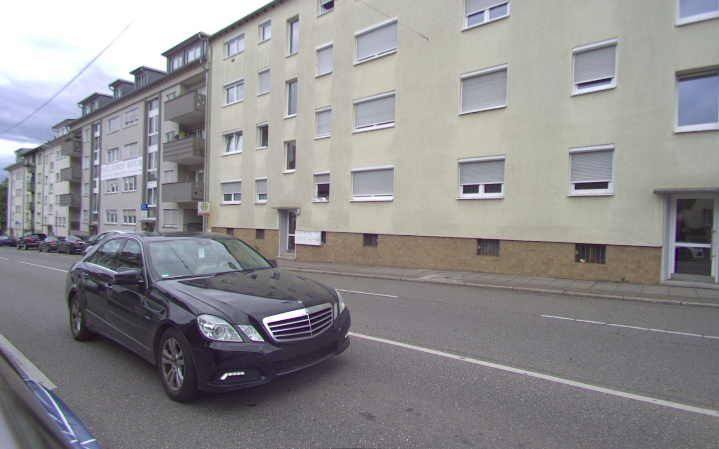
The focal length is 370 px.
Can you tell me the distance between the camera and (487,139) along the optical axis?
1252 cm

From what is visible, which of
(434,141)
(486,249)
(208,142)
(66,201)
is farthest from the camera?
(66,201)

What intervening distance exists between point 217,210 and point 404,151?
1354 cm

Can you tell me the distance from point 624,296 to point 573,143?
15.3 ft

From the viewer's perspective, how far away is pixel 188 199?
76.4ft

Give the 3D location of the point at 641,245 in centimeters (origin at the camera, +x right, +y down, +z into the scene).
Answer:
(762, 57, 991)

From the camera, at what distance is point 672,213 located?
9.74 meters

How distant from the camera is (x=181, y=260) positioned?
18.2 feet

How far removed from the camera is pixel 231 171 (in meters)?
22.0

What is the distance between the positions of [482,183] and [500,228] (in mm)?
1642

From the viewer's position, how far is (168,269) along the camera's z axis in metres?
6.28

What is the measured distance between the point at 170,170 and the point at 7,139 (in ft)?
39.2

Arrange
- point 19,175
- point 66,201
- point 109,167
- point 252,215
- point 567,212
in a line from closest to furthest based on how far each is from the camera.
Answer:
point 567,212, point 252,215, point 109,167, point 66,201, point 19,175

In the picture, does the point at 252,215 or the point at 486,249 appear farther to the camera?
the point at 252,215

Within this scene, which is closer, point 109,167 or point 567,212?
point 567,212

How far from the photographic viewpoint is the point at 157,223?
2814 centimetres

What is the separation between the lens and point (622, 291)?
8.82 meters

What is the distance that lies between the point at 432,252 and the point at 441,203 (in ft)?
5.82

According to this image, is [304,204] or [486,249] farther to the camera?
[304,204]

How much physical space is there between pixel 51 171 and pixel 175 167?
113 ft

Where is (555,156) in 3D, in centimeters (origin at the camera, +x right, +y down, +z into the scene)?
(604, -195, 1121)

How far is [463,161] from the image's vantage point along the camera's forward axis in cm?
1309

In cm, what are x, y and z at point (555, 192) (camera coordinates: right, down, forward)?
(605, -90, 1119)
